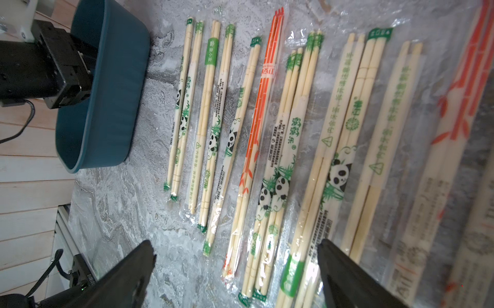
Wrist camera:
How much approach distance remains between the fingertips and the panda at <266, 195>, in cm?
About 5 centimetres
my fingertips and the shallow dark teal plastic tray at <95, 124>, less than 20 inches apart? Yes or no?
Yes
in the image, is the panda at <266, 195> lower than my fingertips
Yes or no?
No
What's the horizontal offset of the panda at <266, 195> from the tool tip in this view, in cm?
2 centimetres right
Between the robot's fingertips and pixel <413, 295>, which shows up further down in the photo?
Pixel <413, 295>
